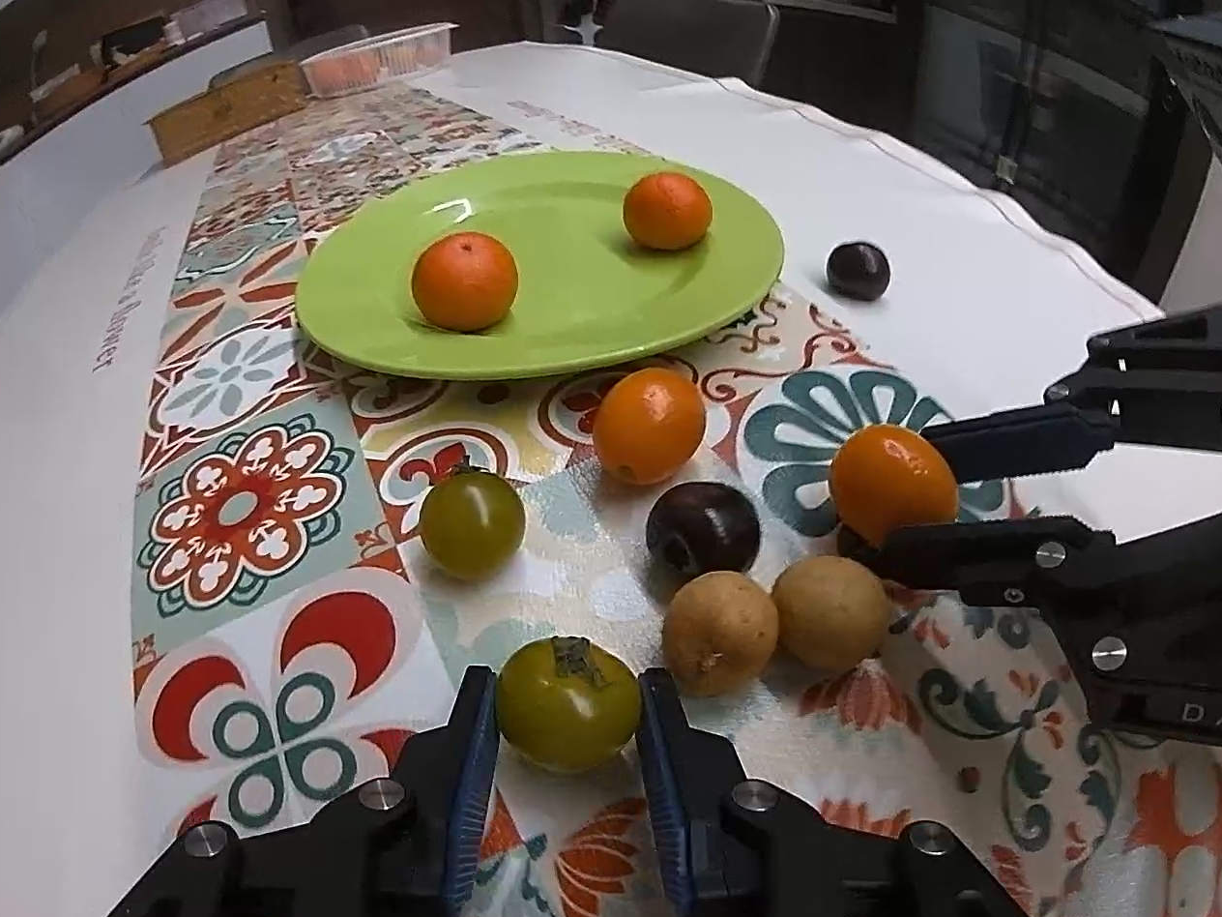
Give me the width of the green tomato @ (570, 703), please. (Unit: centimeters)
about 2.8 cm

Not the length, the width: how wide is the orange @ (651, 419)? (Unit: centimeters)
about 2.8 cm

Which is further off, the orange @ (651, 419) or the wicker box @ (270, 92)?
the wicker box

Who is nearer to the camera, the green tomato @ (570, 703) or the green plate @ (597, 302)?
the green tomato

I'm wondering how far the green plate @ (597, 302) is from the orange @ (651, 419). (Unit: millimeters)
about 94 mm

